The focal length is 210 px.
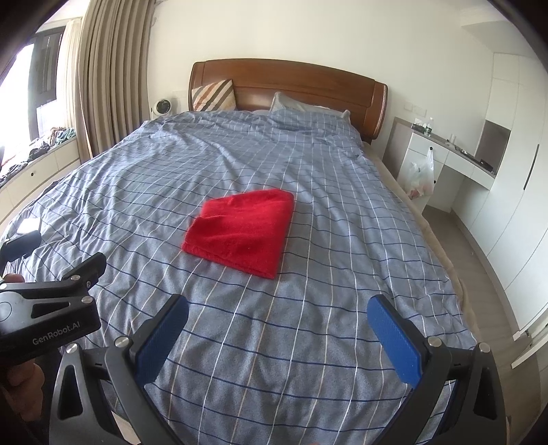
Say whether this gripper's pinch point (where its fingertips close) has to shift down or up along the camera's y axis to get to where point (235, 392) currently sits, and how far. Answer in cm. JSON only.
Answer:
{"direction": "down", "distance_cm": 16.6}

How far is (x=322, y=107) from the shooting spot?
149.3 centimetres

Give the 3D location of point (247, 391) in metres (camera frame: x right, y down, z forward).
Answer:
(-0.037, 0.202, 0.216)

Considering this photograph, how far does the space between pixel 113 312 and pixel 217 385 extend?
0.691 ft

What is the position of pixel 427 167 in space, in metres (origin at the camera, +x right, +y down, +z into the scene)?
(1.233, -0.556, 1.340)

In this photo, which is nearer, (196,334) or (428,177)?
(196,334)

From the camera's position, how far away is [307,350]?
0.268 meters

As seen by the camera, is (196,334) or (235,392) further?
(196,334)

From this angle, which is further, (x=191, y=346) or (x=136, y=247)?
(x=136, y=247)

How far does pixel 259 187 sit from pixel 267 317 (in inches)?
15.82

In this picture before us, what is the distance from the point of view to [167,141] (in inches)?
36.43

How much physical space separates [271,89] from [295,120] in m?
0.511

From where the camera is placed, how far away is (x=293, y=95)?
152.2cm

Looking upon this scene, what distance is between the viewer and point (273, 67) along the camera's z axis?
140.5cm

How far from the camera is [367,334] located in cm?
29.4

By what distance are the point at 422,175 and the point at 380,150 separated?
0.593m

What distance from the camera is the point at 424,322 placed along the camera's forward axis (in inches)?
11.77

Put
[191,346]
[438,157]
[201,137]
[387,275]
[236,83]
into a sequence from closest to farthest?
[191,346] → [387,275] → [201,137] → [438,157] → [236,83]

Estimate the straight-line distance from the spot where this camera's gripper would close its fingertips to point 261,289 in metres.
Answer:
0.221

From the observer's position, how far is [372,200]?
62.6 cm

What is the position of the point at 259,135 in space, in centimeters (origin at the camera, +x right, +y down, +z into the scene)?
(-9.8, -57.7, 111.4)

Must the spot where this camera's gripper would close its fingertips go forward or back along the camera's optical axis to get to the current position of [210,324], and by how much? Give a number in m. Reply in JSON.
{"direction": "forward", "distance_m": 0.147}

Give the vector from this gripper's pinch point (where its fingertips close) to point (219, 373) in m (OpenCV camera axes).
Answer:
(-0.077, 0.146, 0.099)

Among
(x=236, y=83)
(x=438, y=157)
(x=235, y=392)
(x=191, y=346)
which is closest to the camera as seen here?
(x=235, y=392)

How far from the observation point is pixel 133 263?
33.8 cm

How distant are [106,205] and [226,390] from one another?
58.2 centimetres

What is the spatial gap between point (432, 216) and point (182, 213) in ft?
7.910
